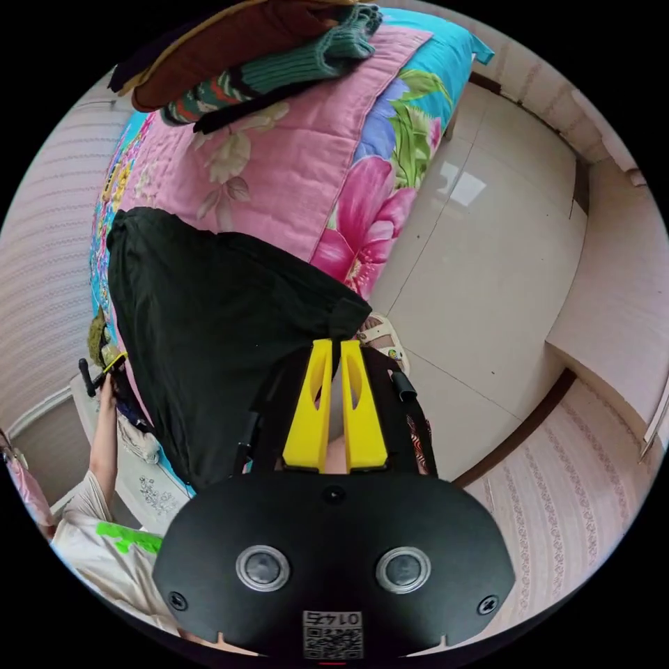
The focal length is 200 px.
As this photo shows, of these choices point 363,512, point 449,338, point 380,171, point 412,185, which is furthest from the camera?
point 449,338

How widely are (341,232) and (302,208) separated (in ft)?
0.212

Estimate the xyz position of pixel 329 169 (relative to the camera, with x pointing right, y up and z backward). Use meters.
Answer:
(-0.008, 0.235, -0.204)

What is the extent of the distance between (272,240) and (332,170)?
0.131 metres

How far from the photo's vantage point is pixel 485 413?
935 millimetres

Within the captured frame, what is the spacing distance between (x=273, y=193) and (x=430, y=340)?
918 millimetres

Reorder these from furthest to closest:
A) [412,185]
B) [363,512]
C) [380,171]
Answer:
[412,185]
[380,171]
[363,512]

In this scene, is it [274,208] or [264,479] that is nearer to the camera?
[264,479]

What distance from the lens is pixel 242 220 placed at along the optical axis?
25.2 cm

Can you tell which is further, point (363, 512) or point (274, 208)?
point (274, 208)

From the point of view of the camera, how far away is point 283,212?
237mm

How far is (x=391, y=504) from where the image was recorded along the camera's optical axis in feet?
0.135

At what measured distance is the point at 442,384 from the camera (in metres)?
0.963

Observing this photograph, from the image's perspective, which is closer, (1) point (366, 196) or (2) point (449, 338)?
(1) point (366, 196)

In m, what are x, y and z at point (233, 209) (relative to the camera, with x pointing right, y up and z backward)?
(-0.166, 0.215, -0.247)

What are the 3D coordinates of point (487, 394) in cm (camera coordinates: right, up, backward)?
(87.0, -29.2, -90.4)

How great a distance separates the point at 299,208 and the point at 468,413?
126.8 cm

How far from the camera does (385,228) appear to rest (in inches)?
11.72

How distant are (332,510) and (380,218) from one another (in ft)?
1.174

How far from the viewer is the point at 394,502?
42 millimetres

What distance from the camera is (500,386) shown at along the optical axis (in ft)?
2.861

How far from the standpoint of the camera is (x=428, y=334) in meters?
0.918

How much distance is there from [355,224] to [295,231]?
86 millimetres
